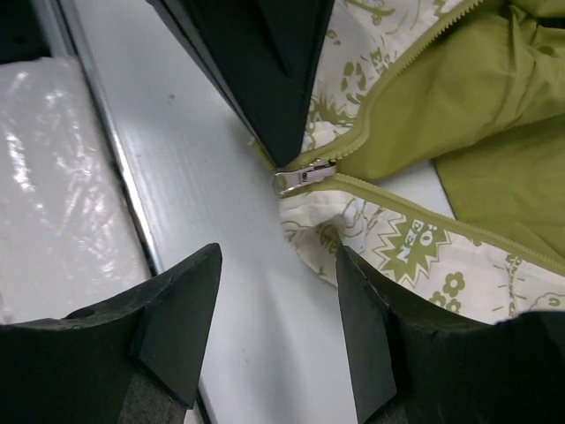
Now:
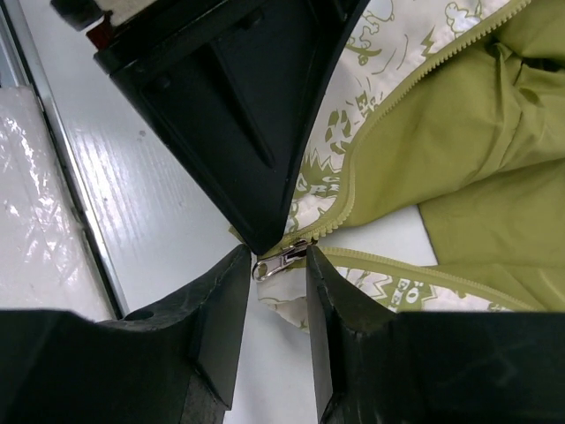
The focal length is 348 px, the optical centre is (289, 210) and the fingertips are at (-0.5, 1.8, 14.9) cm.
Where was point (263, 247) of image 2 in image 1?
[282, 156]
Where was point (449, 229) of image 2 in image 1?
[468, 188]
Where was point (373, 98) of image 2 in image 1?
[388, 56]
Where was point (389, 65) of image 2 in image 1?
[402, 25]
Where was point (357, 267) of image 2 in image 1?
[372, 201]
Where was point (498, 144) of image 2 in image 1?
[512, 93]
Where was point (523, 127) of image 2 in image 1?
[538, 75]
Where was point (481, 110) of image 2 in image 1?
[494, 64]
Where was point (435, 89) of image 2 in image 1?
[448, 50]
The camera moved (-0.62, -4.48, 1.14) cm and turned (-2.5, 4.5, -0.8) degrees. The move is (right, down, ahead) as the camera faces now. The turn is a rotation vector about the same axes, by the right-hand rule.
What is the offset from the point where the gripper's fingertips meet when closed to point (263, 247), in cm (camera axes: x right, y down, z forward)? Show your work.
Same point in image 1: (282, 156)
Lens distortion: small
Corrected for the turn = (282, 156) rotated by (2.5, -4.5, 0.8) degrees = (255, 140)
Disparity in y = 140 - 247 = -107 px
Pixels from centre = 140 - 210 = -70 px
Depth = (focal length * move down - pixels from centre * move ahead) / disparity = (348 * (-4.48) - (-70) * 1.14) / (-107) = (-1559.04 - (-79.8)) / (-107) = -1479.24 / (-107) = 13.8 cm
Right of the camera = (x - centre x) * depth / focal length = (263 - 289) * 13.8 / 348 = -1.0 cm
Down from the camera = (y - centre y) * depth / focal length = (247 - 210) * 13.8 / 348 = 1.5 cm
Offset = (right, down, depth) - fingertips = (-1.0, 1.5, 13.8) - (-0.5, 1.8, 14.9) = (-0.5, -0.3, -1.1) cm
Would the fingertips close on that exact spot? maybe
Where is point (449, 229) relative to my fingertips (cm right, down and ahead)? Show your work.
Same point in image 1: (468, 188)
Lens distortion: small
Corrected for the turn = (468, 188) rotated by (2.5, -4.5, 0.8) degrees = (436, 176)
Disparity in y = 176 - 229 = -53 px
Pixels from centre = 176 - 210 = -34 px
Depth = (focal length * move down - pixels from centre * move ahead) / disparity = (348 * (-4.48) - (-34) * 1.14) / (-53) = (-1559.04 - (-38.76)) / (-53) = -1520.28 / (-53) = 28.7 cm
Right of the camera = (x - centre x) * depth / focal length = (449 - 289) * 28.7 / 348 = 13.2 cm
Down from the camera = (y - centre y) * depth / focal length = (229 - 210) * 28.7 / 348 = 1.6 cm
Offset = (right, down, depth) - fingertips = (13.2, 1.6, 28.7) - (-0.5, 1.8, 14.9) = (13.7, -0.2, 13.8) cm
Would the fingertips close on that exact spot? no
